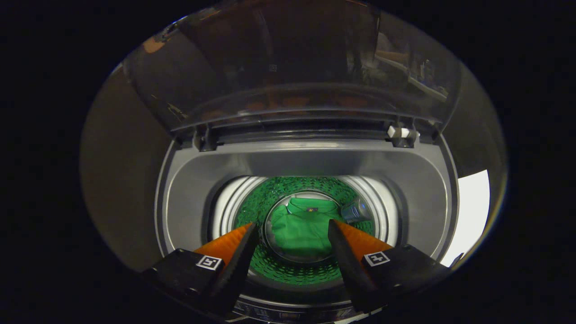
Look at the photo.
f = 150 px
The point at 278,190 and the point at 172,194: which is further from the camera?
the point at 278,190
How much distance lies between the point at 215,141 and the point at 172,194, point to point (centimeters)?
9.0 cm
Please tell me whether the point at 383,123 or the point at 187,134 is farther from the camera.
the point at 187,134
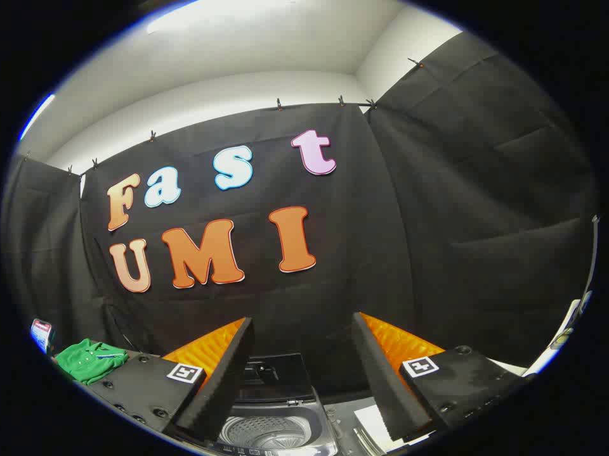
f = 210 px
How much distance lies between the point at 245,145 and the point at 278,182, point to point (centimeters)?
33.0 cm
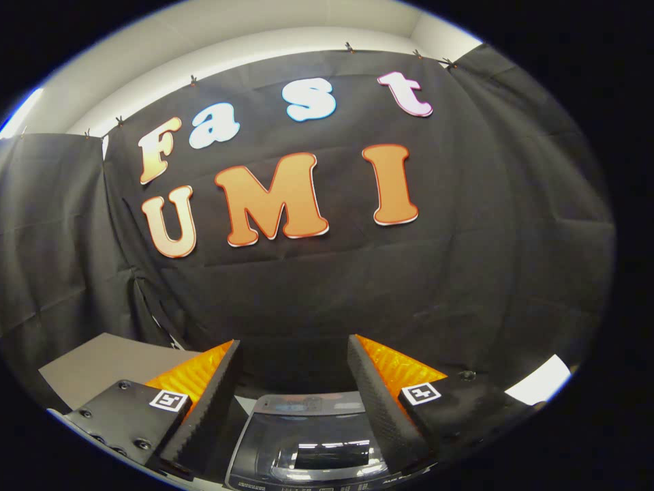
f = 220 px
How much distance lies between the small square black-and-white tag located at 169,401 and the black cloth wall located at 463,273, point to point (centimeters)?
92.4 cm
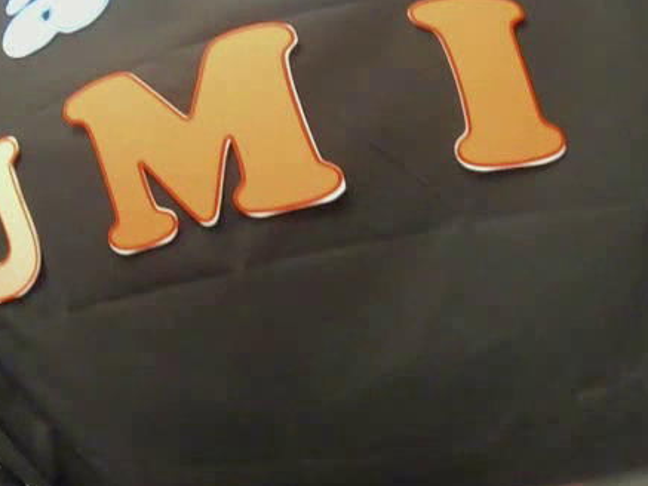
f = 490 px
How much distance lies between the point at 368,371 and the point at 257,221, point to point (centimeters)?
30.4 cm
